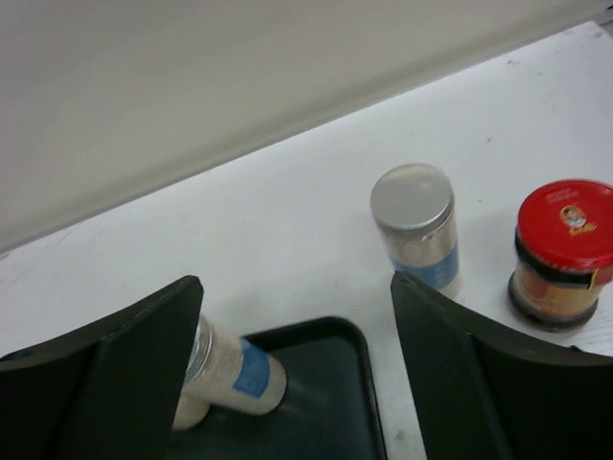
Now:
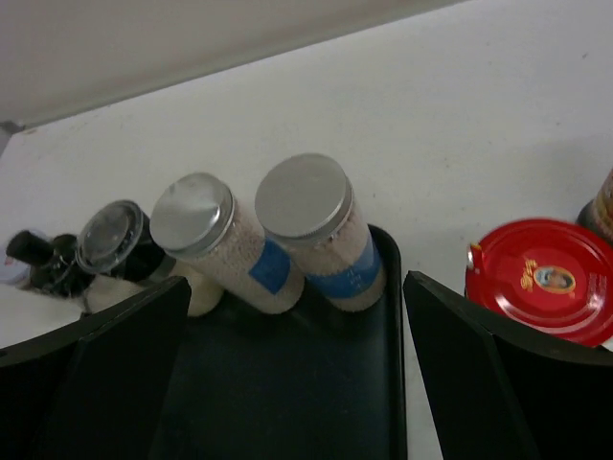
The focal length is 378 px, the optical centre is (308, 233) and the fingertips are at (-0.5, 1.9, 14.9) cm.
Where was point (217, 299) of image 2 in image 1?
[205, 412]
